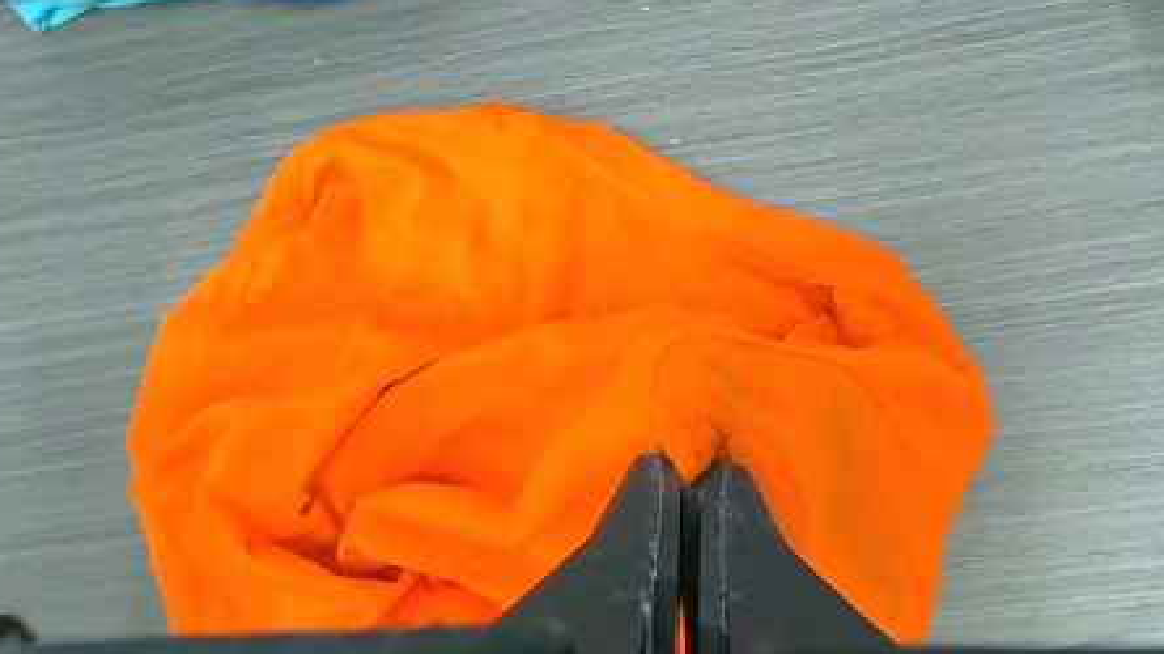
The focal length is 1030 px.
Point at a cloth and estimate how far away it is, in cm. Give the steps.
Location: (503, 338)
Endpoints: (148, 367), (982, 377)
Span in the image = sqrt((982 - 148)**2 + (377 - 367)**2) = 834 px
Real span ~ 32.2 cm
Depth = focal length * real span / span in the image = 1030 * 32.2 / 834 = 39.8 cm
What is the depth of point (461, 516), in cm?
37.6
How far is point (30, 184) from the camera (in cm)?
47.8
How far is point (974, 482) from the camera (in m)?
0.39
